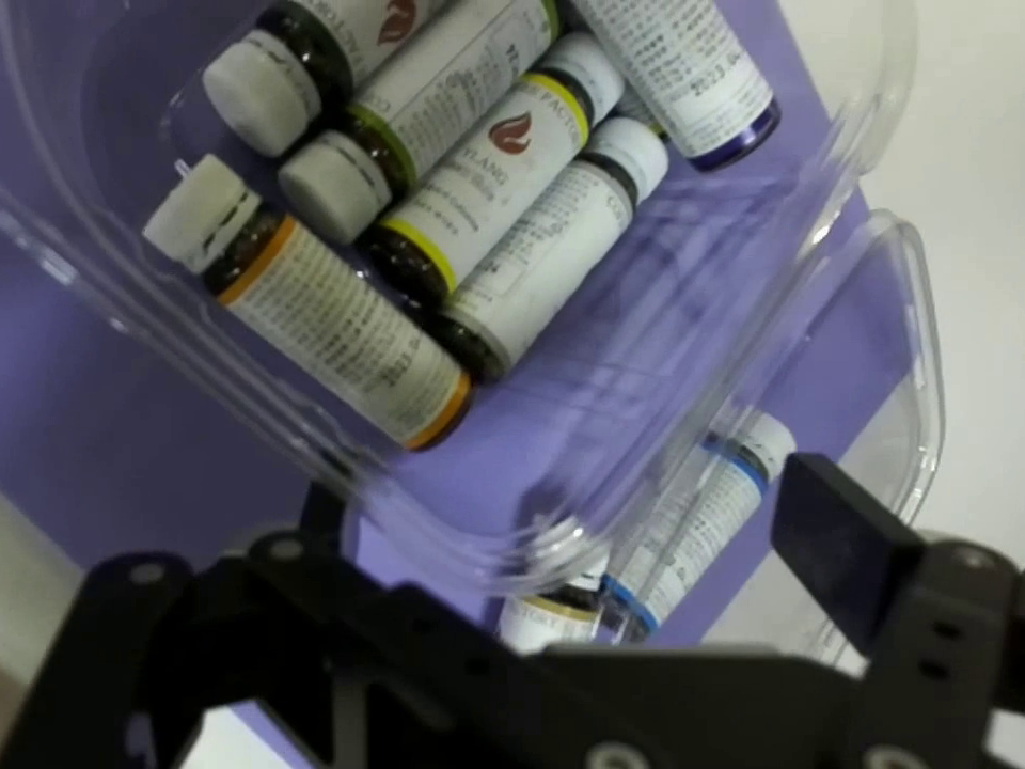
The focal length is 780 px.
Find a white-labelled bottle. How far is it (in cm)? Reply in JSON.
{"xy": [523, 281], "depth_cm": 18.1}
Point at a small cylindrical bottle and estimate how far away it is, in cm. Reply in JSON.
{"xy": [272, 273], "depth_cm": 15.7}
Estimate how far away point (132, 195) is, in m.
0.168
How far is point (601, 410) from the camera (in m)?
0.228
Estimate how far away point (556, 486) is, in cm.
22.4
